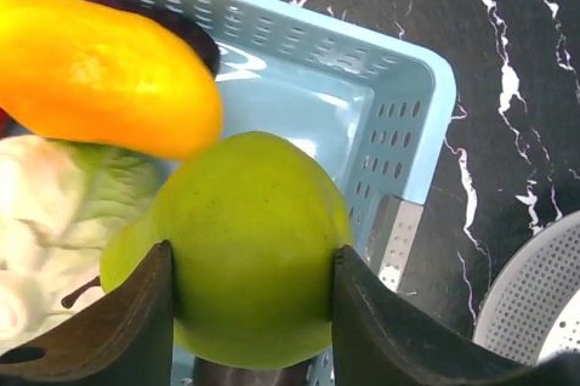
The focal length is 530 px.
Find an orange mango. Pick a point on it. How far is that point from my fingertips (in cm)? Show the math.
Where the fingertips would meet: at (257, 255), depth ≈ 14.9 cm
Orange mango: at (90, 73), depth ≈ 20.8 cm
Ahead = object depth - fingertip depth = 20.8 - 14.9 = 5.9 cm
Right of the fingertips ≈ -6.7 cm
Down from the fingertips ≈ -6.4 cm
Distance = sqrt(ahead^2 + right^2 + down^2) = sqrt(5.9^2 + (-6.7)^2 + (-6.4)^2) = 11.0 cm
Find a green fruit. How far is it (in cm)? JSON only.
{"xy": [246, 213], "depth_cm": 13.5}
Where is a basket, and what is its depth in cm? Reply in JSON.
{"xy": [333, 85], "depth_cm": 30.5}
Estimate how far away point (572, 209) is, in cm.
32.5
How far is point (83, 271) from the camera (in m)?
0.227
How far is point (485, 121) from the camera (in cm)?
31.6
